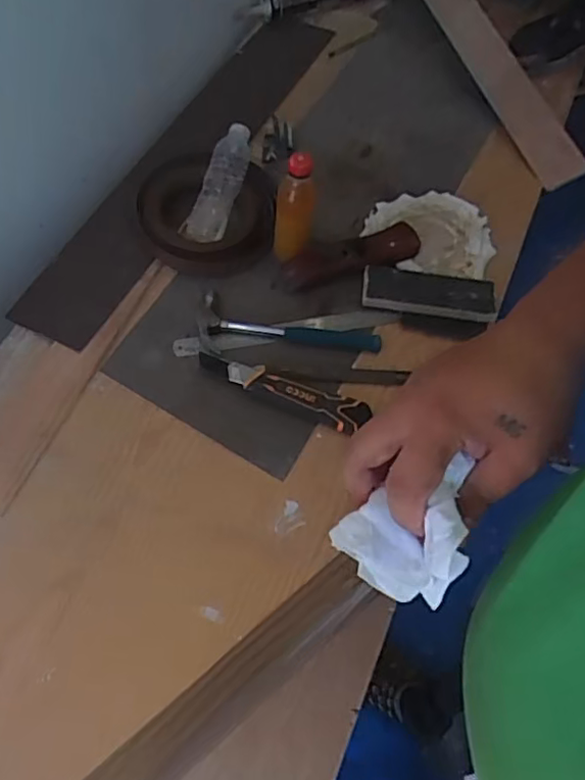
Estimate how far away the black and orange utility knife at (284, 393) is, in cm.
78.5
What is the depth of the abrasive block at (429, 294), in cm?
83.8
